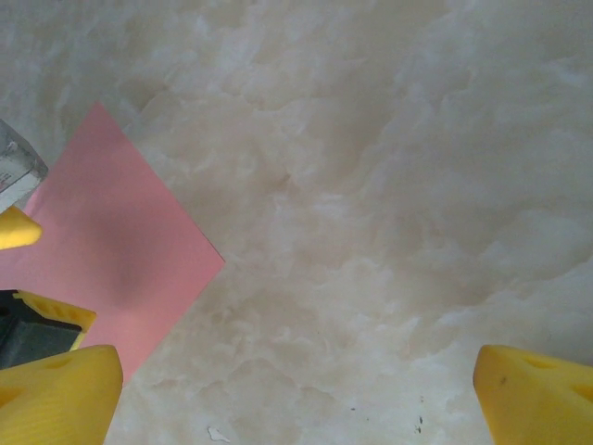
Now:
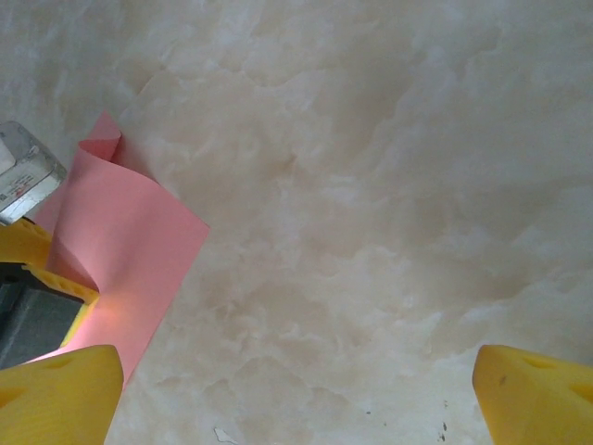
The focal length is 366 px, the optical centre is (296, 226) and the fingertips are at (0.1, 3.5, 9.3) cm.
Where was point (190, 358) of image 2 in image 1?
[186, 361]
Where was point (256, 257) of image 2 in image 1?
[251, 266]
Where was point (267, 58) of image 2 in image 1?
[265, 85]
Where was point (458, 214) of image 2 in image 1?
[433, 231]
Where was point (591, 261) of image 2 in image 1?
[544, 273]
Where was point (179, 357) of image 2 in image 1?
[175, 360]
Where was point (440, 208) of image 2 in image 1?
[418, 224]
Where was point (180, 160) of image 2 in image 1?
[180, 175]
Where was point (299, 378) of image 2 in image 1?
[290, 378]
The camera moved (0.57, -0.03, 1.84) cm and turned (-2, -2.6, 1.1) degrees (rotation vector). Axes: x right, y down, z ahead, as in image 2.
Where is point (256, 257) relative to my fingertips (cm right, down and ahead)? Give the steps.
Same point in image 1: (251, 266)
Lens distortion: small
Without the rotation = (251, 266) rotated by (2, 2.6, -1.1) degrees = (269, 254)
Parallax in x = 269 - 256 = 13 px
Pixels from centre = 269 - 296 = -27 px
Depth = (focal length * move right - pixels from centre * move ahead) / parallax = (366 * 0.57 - (-27) * 1.84) / 13 = (208.62 - (-49.68)) / 13 = 258.3 / 13 = 19.9 cm
Right of the camera = (x - centre x) * depth / focal length = (256 - 296) * 19.9 / 366 = -2.2 cm
Down from the camera = (y - centre y) * depth / focal length = (257 - 226) * 19.9 / 366 = 1.7 cm
Offset = (right, down, depth) - fingertips = (-2.2, 1.7, 19.9) - (0.1, 3.5, 9.3) = (-2.3, -1.8, 10.6) cm
Would the fingertips close on that exact spot? no
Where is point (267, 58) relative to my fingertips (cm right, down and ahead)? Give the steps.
Same point in image 1: (265, 85)
Lens distortion: small
Without the rotation = (265, 85) rotated by (2, 2.6, -1.1) degrees = (279, 71)
Parallax in y = 71 - 58 = 13 px
Pixels from centre = 71 - 226 = -155 px
Depth = (focal length * move down - pixels from centre * move ahead) / parallax = (366 * (-0.03) - (-155) * 1.84) / 13 = (-10.98 - (-285.2)) / 13 = 274.22 / 13 = 21.1 cm
Right of the camera = (x - centre x) * depth / focal length = (267 - 296) * 21.1 / 366 = -1.7 cm
Down from the camera = (y - centre y) * depth / focal length = (58 - 226) * 21.1 / 366 = -9.7 cm
Offset = (right, down, depth) - fingertips = (-1.7, -9.7, 21.1) - (0.1, 3.5, 9.3) = (-1.8, -13.2, 11.8) cm
Would the fingertips close on that exact spot? no
